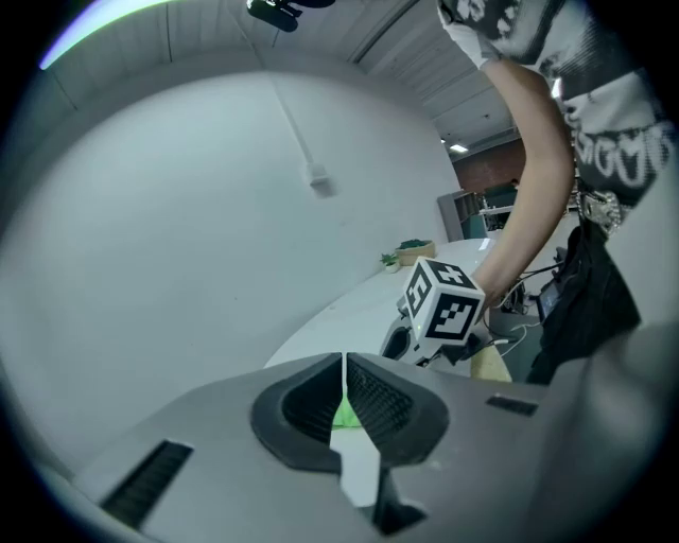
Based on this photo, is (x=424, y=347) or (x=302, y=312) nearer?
(x=424, y=347)

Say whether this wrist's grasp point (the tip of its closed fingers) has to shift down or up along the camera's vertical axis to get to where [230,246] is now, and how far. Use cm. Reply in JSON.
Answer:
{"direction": "up", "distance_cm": 15.2}

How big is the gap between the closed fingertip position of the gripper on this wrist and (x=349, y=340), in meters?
0.344

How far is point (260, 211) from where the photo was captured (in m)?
0.578

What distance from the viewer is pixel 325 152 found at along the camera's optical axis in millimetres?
715

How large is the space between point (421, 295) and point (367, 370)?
0.366 feet

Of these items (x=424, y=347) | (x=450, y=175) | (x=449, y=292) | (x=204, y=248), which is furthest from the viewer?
(x=450, y=175)

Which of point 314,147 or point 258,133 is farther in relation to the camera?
point 314,147

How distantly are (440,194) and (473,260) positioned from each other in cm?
112.0

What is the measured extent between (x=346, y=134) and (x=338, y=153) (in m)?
0.182

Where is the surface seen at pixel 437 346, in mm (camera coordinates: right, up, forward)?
(111, -84, 158)

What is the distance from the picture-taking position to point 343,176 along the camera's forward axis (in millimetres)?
768

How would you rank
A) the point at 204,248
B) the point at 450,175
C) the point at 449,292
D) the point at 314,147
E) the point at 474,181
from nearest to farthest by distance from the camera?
the point at 449,292 → the point at 204,248 → the point at 314,147 → the point at 450,175 → the point at 474,181

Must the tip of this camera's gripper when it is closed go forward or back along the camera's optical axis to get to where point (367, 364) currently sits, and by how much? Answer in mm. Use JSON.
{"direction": "back", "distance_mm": 22}

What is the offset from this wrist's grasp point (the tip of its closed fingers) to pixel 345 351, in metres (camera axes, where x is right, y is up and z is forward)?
(0.004, -0.151, 0.280)

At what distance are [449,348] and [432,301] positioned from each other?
7.8 centimetres

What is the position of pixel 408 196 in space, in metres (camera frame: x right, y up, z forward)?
(0.492, 0.550, 1.039)

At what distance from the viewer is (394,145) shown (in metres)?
0.986

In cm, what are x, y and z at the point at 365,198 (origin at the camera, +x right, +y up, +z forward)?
(13.8, 41.3, 83.8)

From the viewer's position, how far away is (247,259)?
558mm

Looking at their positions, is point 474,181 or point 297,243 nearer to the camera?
point 297,243

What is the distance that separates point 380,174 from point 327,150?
369mm

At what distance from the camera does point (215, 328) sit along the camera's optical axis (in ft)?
1.607

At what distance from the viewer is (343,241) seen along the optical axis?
2.514 feet

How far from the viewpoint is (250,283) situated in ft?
1.849

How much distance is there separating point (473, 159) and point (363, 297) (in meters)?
5.545

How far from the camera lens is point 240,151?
51.7cm
